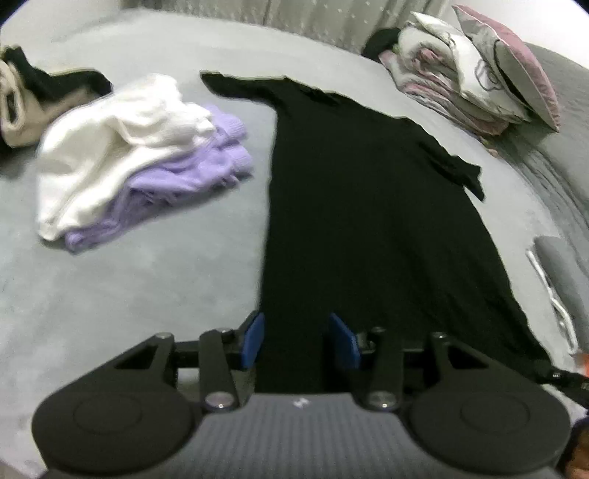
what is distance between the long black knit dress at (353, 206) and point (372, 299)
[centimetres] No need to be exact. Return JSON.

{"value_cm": 11}

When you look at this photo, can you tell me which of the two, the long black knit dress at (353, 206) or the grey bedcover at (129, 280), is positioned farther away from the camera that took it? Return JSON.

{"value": "long black knit dress"}

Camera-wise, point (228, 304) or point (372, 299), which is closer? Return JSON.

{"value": "point (228, 304)"}

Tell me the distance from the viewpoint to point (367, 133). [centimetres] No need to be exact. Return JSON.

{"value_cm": 43}

